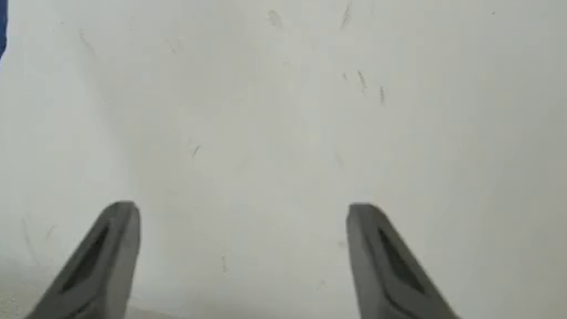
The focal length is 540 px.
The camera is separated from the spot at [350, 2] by 448 mm.
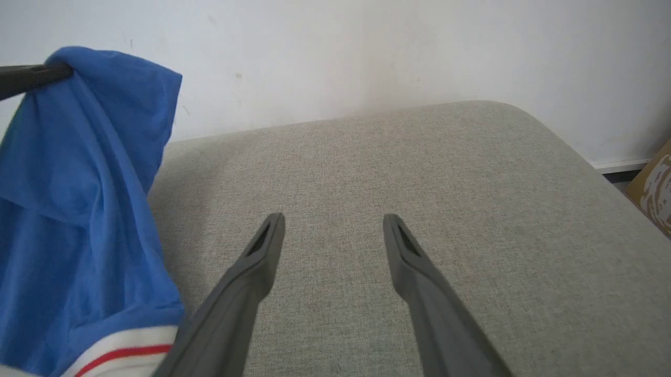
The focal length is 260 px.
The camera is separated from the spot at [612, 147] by 587 mm.
